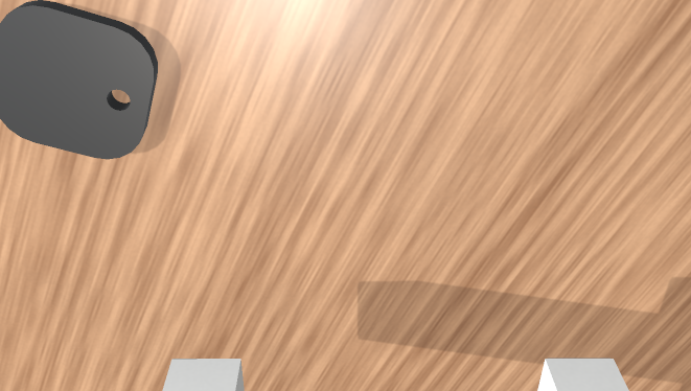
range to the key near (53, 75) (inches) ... 4.2
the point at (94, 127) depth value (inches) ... 4.4
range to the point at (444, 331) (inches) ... 5.8
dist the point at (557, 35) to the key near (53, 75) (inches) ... 3.4
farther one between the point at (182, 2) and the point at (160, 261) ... point at (160, 261)
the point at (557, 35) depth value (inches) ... 4.3
